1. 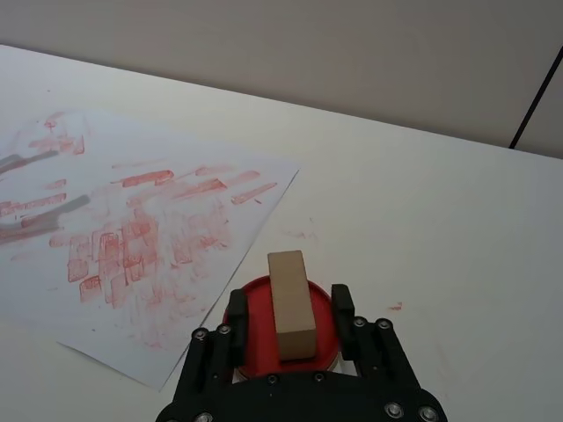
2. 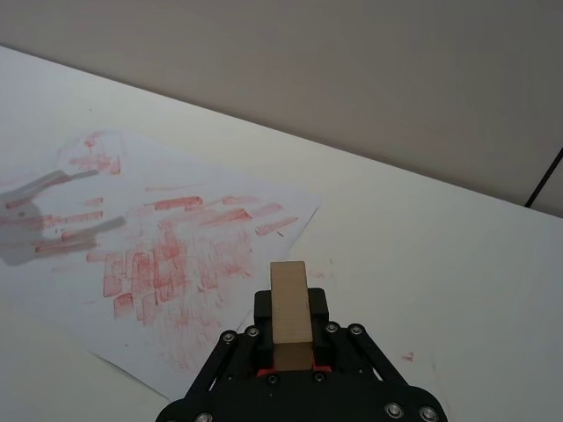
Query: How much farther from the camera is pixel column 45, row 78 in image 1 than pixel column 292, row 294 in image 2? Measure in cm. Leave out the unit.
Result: 27.0
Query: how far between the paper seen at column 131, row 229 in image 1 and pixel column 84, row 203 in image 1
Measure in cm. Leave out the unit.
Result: 5.3
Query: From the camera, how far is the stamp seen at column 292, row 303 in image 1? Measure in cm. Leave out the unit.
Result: 15.4
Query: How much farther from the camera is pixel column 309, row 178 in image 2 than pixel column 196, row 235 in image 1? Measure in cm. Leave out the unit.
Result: 10.2
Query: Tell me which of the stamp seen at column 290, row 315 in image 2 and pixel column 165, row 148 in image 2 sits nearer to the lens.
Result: stamp seen at column 290, row 315 in image 2
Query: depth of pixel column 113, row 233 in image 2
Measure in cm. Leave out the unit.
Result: 27.9
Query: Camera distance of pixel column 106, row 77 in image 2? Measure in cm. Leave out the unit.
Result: 51.8
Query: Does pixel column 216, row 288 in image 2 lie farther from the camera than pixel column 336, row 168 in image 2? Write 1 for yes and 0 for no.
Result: 0
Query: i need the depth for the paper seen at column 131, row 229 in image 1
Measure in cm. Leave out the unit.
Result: 24.7
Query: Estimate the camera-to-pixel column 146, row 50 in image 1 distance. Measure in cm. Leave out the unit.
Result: 42.2
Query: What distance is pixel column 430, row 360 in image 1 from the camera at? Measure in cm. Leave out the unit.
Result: 18.1
